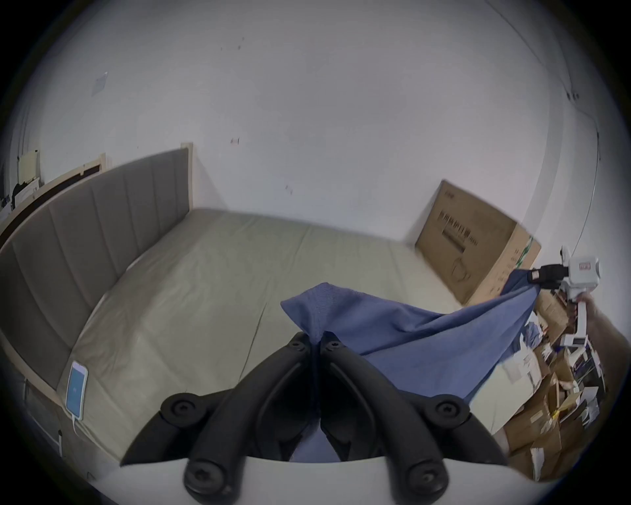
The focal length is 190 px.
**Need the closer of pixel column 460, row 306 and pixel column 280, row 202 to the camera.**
Pixel column 460, row 306

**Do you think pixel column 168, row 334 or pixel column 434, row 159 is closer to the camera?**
Pixel column 168, row 334

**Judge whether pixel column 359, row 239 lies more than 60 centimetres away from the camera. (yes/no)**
Yes

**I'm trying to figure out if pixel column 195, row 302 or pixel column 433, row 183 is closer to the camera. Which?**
Pixel column 195, row 302

